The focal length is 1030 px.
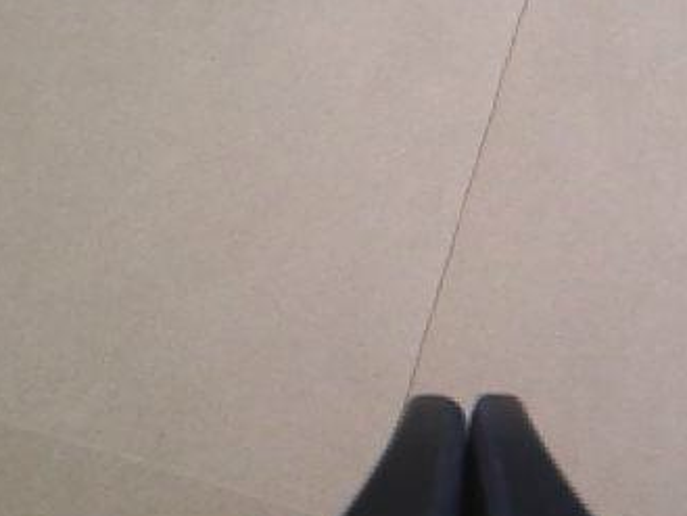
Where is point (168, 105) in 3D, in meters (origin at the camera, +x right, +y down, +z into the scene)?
(-0.060, -0.053, 0.363)

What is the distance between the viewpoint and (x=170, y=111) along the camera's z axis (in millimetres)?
363

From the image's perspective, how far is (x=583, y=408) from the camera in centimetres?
31.8

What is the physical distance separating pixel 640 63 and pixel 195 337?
0.174m

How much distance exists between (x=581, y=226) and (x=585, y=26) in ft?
0.237

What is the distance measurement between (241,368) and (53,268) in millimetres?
73

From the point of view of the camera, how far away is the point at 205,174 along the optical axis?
0.356 metres

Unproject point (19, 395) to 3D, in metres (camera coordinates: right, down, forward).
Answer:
(-0.102, 0.043, 0.347)

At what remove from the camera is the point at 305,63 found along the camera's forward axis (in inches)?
14.15

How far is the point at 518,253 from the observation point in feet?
1.092

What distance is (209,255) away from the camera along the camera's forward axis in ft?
1.144

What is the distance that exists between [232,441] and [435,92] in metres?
0.132

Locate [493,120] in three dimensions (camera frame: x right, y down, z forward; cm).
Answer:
(5.1, -4.7, 34.4)

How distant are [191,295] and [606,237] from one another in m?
0.137

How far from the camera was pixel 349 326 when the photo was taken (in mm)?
336

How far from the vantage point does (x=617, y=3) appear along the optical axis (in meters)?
0.347

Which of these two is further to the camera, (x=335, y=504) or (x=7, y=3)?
(x=7, y=3)

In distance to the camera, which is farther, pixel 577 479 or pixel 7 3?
pixel 7 3

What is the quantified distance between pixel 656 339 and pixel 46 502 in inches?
7.74

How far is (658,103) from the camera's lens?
33.7 cm
